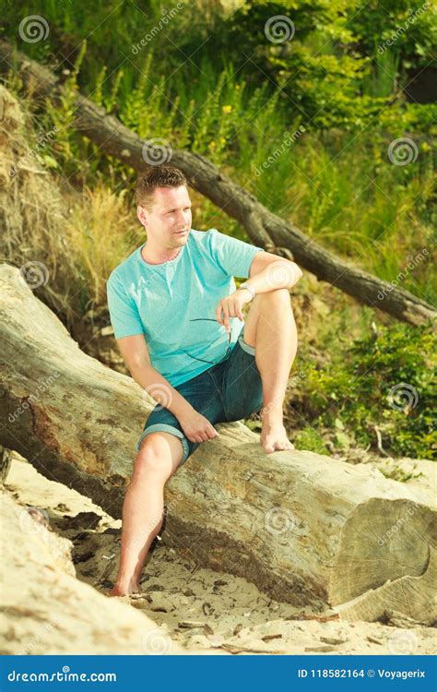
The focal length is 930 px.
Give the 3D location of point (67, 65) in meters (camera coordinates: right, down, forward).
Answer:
(-1.50, -2.79, 9.23)

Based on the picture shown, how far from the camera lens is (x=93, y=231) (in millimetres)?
7320

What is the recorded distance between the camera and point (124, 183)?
27.9ft

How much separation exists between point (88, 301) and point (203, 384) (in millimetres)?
3045

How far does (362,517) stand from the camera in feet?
11.8

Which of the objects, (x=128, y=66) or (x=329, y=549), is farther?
(x=128, y=66)

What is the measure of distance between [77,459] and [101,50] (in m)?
6.13

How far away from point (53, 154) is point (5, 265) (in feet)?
9.26

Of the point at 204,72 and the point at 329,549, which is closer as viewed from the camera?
the point at 329,549

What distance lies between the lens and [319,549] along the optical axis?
11.8ft

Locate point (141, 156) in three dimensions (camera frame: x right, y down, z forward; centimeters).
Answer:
(-66, -162, 793)

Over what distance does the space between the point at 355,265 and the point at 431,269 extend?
75 centimetres

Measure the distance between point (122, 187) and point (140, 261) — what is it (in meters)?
4.47

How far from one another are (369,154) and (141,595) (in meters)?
7.47

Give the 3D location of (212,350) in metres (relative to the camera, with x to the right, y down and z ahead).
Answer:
(-0.03, 0.02, 4.29)

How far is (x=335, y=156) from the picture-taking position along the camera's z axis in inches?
386

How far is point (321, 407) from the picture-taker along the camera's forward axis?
22.7 feet

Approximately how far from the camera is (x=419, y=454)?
6.42 m

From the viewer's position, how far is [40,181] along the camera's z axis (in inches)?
279

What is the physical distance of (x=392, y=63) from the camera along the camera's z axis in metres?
11.1

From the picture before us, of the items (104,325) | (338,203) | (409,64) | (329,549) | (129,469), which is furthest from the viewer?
(409,64)

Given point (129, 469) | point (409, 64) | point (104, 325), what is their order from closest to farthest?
point (129, 469)
point (104, 325)
point (409, 64)

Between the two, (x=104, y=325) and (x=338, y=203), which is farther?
(x=338, y=203)
